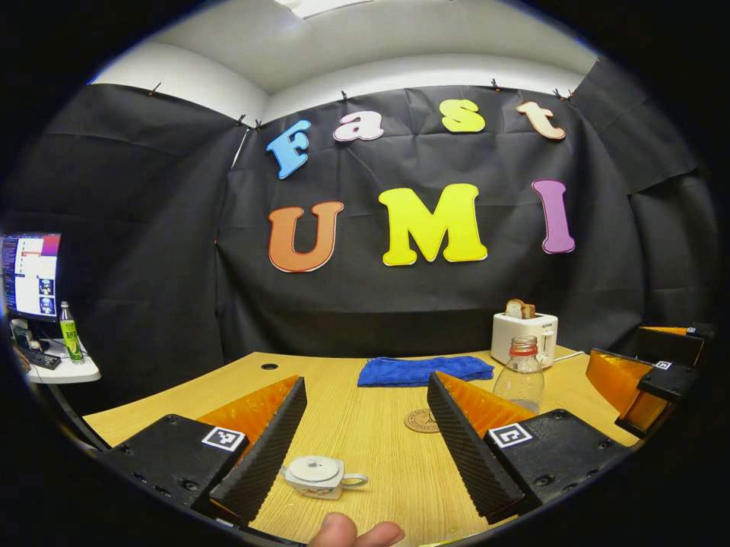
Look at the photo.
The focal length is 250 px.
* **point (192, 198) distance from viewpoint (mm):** 812
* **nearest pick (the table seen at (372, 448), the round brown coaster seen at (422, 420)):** table
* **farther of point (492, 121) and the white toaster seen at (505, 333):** point (492, 121)
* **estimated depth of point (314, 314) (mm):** 805
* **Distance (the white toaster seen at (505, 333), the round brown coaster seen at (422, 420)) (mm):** 373
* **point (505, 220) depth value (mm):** 699
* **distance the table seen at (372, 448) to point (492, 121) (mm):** 1255
